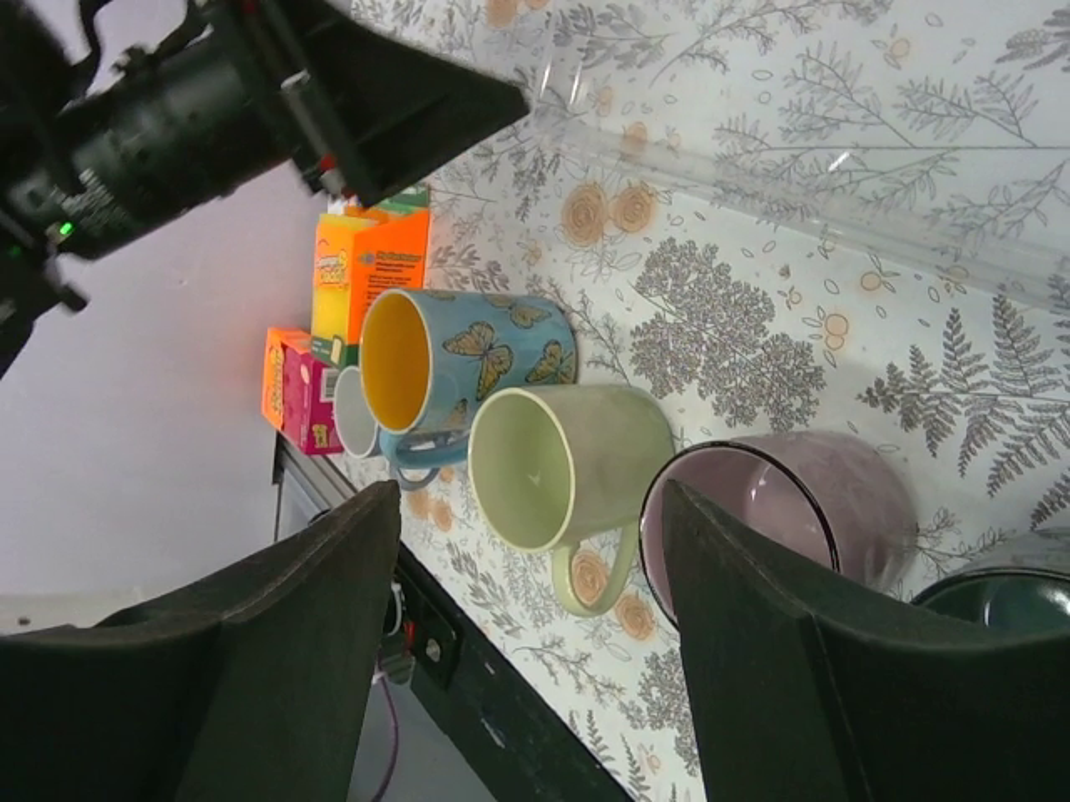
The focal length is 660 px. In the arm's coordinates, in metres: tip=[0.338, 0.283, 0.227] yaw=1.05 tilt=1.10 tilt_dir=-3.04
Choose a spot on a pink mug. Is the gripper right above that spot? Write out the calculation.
Pink mug: at (815, 492)
Where the gripper would land: (896, 432)
Gap right in the picture ~ 0.004 m
Gap up in the picture ~ -0.015 m
Picture right, in the arm's axes = (cos(yaw), sin(yaw)) = (cos(1.05), sin(1.05)) = (0.498, 0.867)
Picture up, in the arm's axes = (-sin(yaw), cos(yaw)) = (-0.867, 0.498)
Move = gap right * picture right + gap up * picture up = 0.004 * (0.498, 0.867) + (-0.015) * (-0.867, 0.498) = (0.015, -0.004) m
Target = tip + move = (0.338, 0.283) + (0.015, -0.004) = (0.353, 0.279) m
Length of the move = sqrt(0.015**2 + (-0.004)**2) = 0.016 m
Lined up (within 0.02 m)? 0.016 < 0.02, so yes
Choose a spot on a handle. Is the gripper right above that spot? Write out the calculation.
Handle: at (562, 555)
Where the gripper would land: (896, 432)
Gap right in the picture ~ -0.138 m
Gap up in the picture ~ -0.072 m
Picture right, in the arm's axes = (cos(yaw), sin(yaw)) = (cos(1.05), sin(1.05)) = (0.498, 0.867)
Picture up, in the arm's axes = (-sin(yaw), cos(yaw)) = (-0.867, 0.498)
Move = gap right * picture right + gap up * picture up = -0.138 * (0.498, 0.867) + (-0.072) * (-0.867, 0.498) = (-0.006, -0.156) m
Target = tip + move = (0.338, 0.283) + (-0.006, -0.156) = (0.332, 0.127) m
Length of the move = sqrt((-0.006)**2 + (-0.156)**2) = 0.156 m
Lined up (within 0.02 m)? 0.156 >= 0.02, so no
